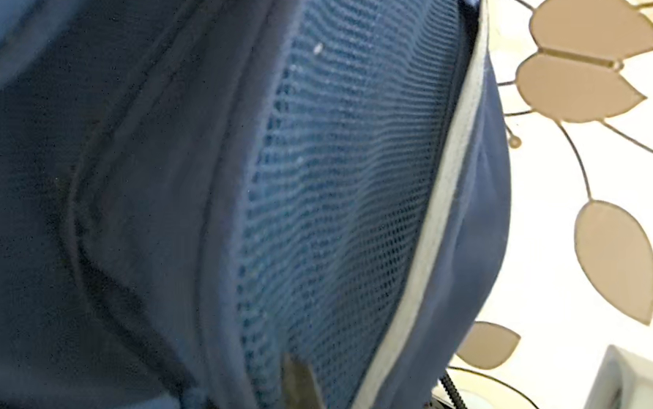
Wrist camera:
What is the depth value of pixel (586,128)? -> 64.3 cm
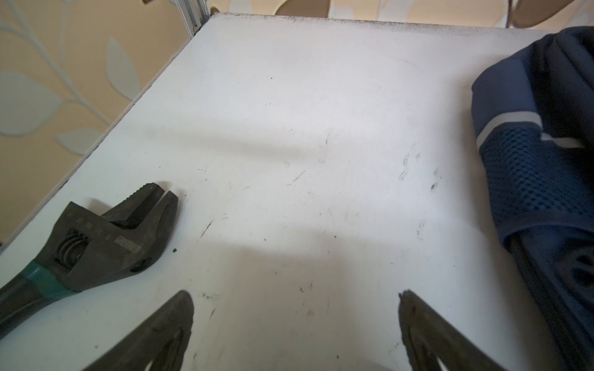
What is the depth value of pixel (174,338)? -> 8.2 cm
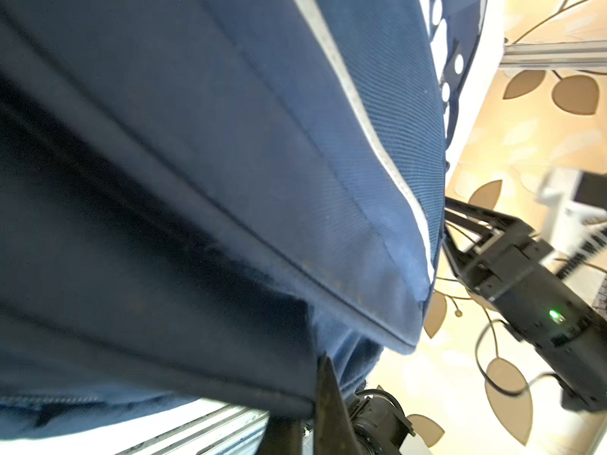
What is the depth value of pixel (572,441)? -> 46.8 cm
